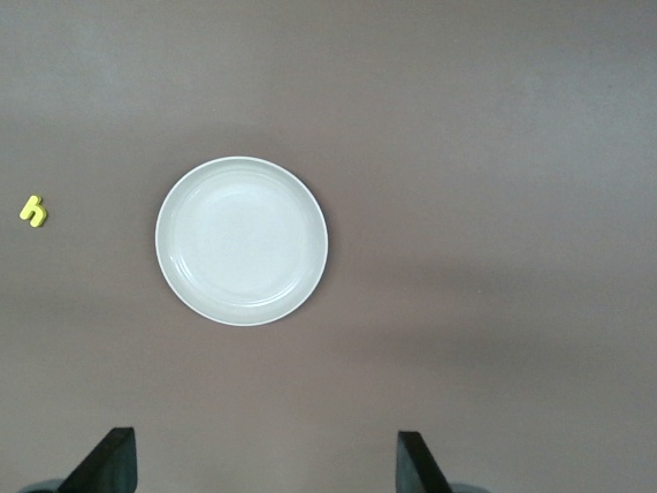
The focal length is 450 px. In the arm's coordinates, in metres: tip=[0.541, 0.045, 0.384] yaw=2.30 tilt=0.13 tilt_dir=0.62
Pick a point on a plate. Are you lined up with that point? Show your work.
Plate: at (242, 229)
Spot straight below the gripper: (291, 250)
Gap right in the picture ≈ -0.059 m
Gap up in the picture ≈ 0.026 m
Picture right, in the arm's axes = (cos(yaw), sin(yaw)) = (cos(2.30), sin(2.30)) = (-0.666, 0.746)
Picture up, in the arm's axes = (-sin(yaw), cos(yaw)) = (-0.746, -0.666)
Move = gap right × picture right + gap up × picture up = -0.059 × (-0.666, 0.746) + 0.026 × (-0.746, -0.666) = (0.020, -0.061) m
New position = tip + move = (0.541, 0.045) + (0.020, -0.061) = (0.561, -0.016) m
Length of the move = √(0.020² + (-0.061)²) = 0.064 m
Lined up (within 0.02 m)? 0.064 ≥ 0.02, so no
